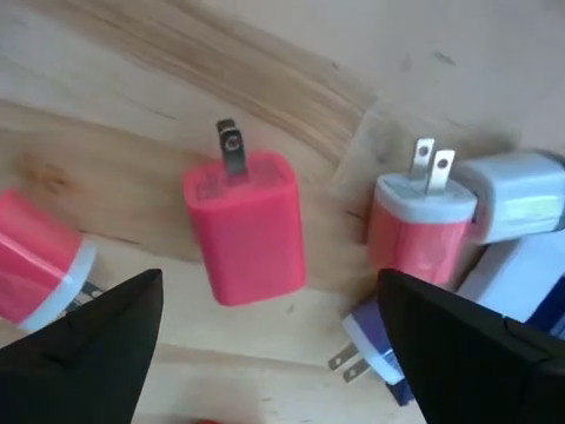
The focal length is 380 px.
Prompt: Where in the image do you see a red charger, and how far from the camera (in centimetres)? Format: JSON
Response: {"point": [245, 231], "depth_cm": 10.9}

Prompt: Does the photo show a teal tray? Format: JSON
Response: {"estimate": false}

